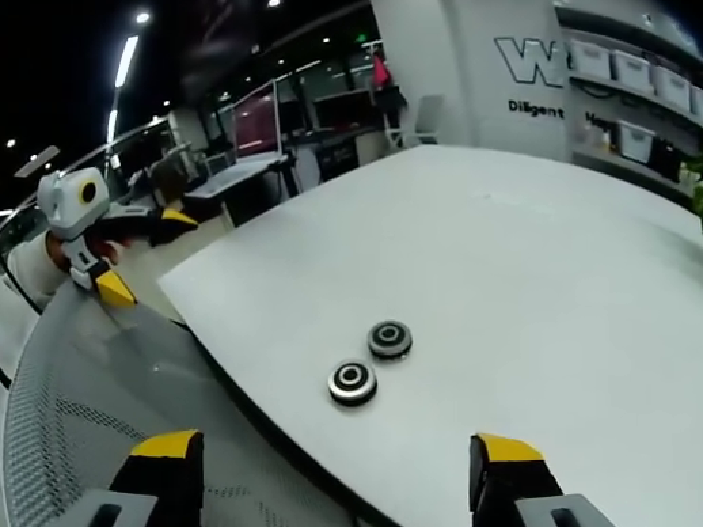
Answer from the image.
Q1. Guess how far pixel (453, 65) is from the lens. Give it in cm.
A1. 183.0 cm.

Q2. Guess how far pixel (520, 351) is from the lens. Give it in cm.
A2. 23.7 cm.

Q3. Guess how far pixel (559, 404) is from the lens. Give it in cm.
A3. 17.7 cm.

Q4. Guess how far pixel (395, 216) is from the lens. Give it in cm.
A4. 54.4 cm.

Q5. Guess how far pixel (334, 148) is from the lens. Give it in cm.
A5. 223.0 cm.

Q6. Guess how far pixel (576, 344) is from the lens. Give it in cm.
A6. 22.3 cm.

